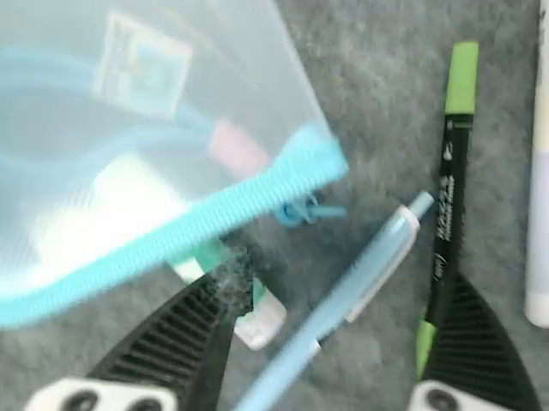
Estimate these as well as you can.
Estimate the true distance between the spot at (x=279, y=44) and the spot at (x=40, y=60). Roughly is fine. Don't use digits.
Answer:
Nine centimetres.
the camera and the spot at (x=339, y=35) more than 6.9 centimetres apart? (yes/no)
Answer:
Yes.
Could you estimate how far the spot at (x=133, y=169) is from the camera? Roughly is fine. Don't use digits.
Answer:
Fifteen centimetres.
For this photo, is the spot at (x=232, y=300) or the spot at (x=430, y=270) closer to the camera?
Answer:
The spot at (x=232, y=300).
